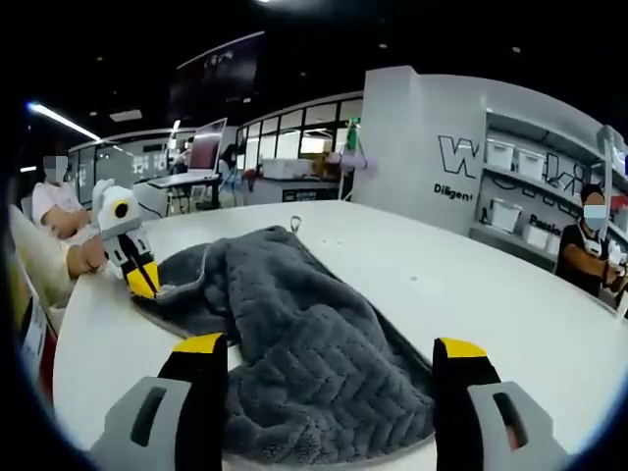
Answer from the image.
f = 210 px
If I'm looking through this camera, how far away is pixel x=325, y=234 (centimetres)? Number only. 57.5
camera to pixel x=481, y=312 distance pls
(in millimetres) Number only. 269
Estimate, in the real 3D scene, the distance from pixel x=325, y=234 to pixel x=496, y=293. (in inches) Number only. 18.2
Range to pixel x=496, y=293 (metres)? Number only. 0.327
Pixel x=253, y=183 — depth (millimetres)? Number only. 2659
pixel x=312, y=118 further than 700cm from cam no
